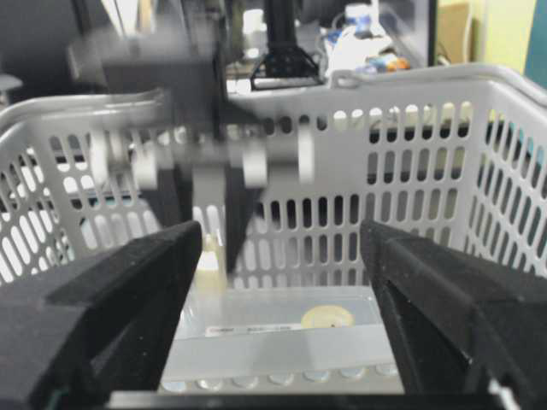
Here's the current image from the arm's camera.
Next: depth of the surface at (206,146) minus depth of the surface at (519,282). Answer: 19.3 centimeters behind.
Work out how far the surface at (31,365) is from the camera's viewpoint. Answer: 7.8 centimeters.
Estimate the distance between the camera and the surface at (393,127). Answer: I'd estimate 44.5 centimeters.
